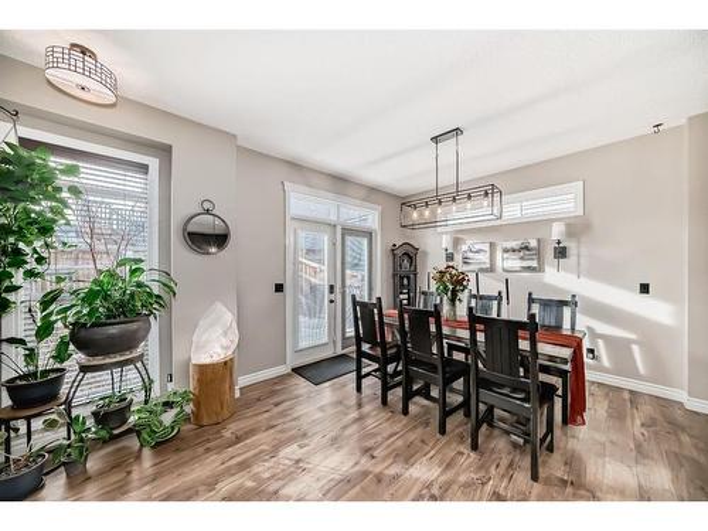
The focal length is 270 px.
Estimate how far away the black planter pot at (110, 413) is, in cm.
204.9
